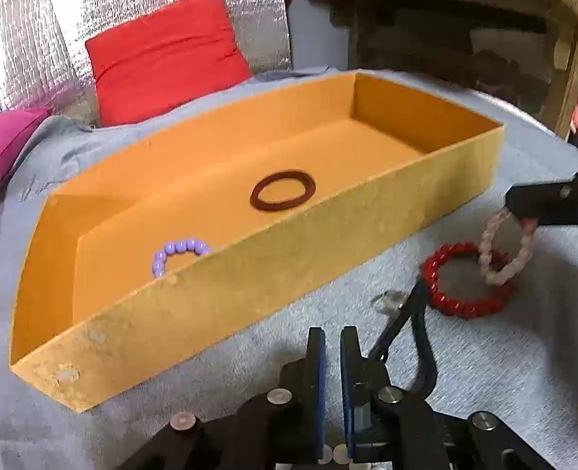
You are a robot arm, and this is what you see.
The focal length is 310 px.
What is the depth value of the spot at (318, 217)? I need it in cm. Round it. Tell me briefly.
Measured from the camera, the spot at (318, 217) is 15 cm away.
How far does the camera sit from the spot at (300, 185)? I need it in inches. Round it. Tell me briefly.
The spot at (300, 185) has a depth from the camera of 10 in.
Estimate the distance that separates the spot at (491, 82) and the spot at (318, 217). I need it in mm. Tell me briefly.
The distance separating the spot at (491, 82) and the spot at (318, 217) is roughly 799 mm.
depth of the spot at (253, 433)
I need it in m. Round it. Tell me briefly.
From where the picture was taken, the spot at (253, 433) is about 0.06 m away.
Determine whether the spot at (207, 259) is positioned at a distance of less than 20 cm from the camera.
Yes.
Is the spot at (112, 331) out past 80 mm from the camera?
Yes.
